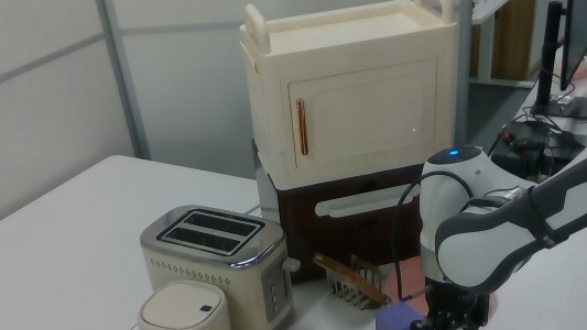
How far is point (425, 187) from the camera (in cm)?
87.7
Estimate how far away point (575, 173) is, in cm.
66.9
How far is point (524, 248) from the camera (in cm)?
72.7
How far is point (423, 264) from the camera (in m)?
0.942
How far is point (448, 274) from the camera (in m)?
0.794
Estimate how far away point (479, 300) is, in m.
1.023
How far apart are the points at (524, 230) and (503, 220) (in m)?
0.025
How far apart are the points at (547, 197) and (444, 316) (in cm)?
32.4
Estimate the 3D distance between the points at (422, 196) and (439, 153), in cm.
6.1
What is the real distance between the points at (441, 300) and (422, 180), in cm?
18.1
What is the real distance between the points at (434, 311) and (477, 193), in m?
0.203
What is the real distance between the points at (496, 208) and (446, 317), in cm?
24.1
